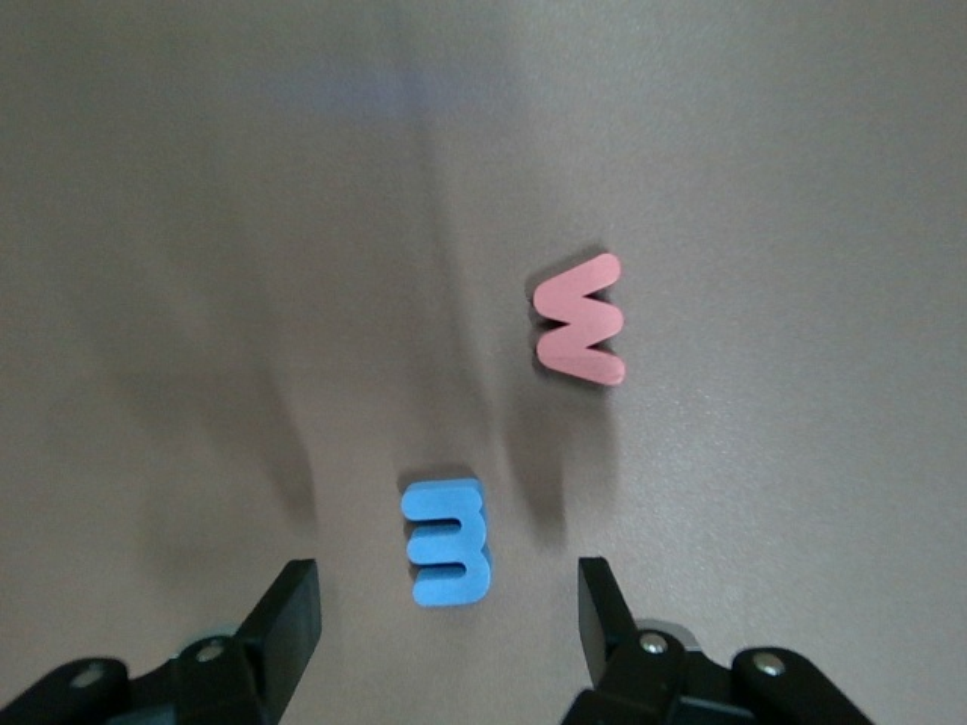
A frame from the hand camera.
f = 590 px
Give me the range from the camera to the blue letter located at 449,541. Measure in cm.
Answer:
17.4 cm.
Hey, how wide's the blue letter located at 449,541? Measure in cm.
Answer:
2.4 cm.
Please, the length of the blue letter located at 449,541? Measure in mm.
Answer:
39 mm.
